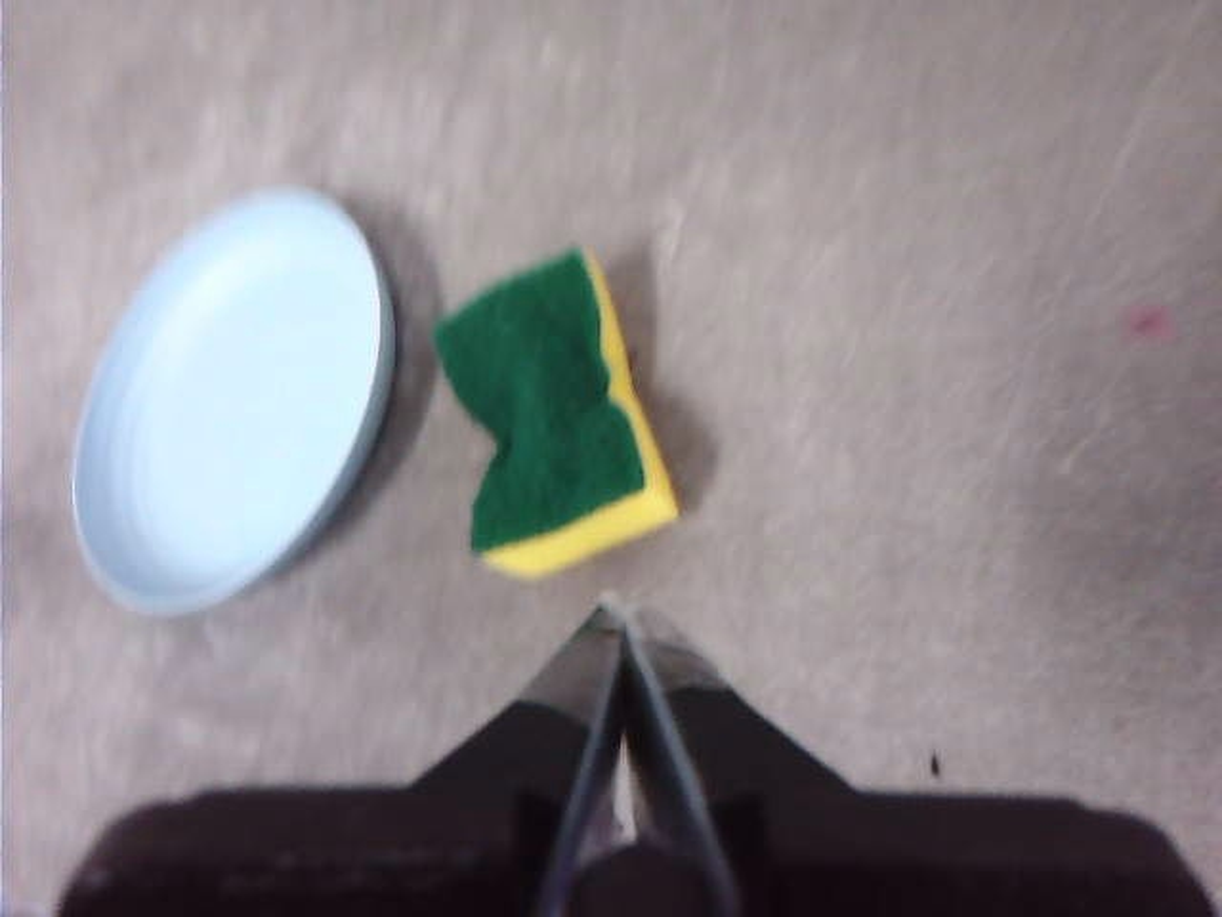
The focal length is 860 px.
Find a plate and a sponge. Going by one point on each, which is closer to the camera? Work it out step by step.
Plate: pixel (235, 405), depth ~ 41.3 cm
Sponge: pixel (575, 486), depth ~ 26.9 cm
Comparison: 26.9 < 41.3
Closer to the camera: sponge
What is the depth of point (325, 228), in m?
0.395
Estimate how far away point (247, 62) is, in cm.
51.0
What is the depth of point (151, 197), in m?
0.516
